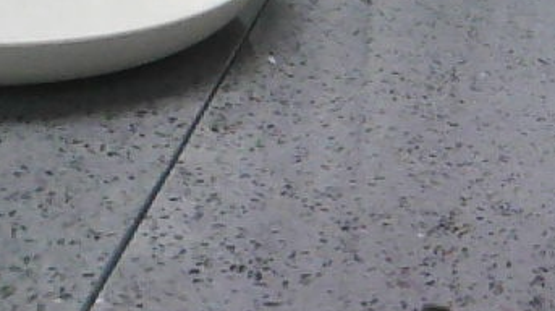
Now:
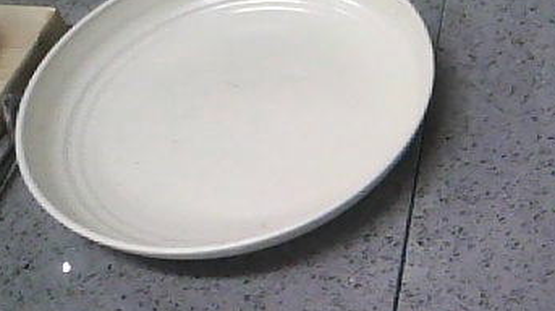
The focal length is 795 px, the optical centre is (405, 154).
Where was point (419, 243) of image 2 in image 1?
[213, 130]
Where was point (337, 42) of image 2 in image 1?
out of view
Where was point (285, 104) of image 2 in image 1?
out of view
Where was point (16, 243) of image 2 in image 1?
out of view
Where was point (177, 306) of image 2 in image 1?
out of view
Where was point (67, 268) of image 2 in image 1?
out of view
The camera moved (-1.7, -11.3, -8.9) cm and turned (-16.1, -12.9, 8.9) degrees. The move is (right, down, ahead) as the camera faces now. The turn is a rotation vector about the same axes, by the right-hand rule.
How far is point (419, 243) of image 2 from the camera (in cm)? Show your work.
In image 1: (213, 130)
Lens distortion: small
Without the rotation = (213, 130) rotated by (16.1, 12.9, -8.9) degrees = (373, -80)
Disparity in y = -80 - 243 = -323 px
Pixels from centre = -80 - 154 = -234 px
Depth = (focal length × move down - pixels from centre × move ahead) / disparity = (795 × (-11.3) - (-234) × (-8.9)) / (-323) = (-8983.5 - 2082.6) / (-323) = -11066.1 / (-323) = 34.3 cm
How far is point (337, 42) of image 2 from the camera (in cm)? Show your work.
In image 1: out of view, so can't triangulate
Depth by eye ≈ 42.3 cm
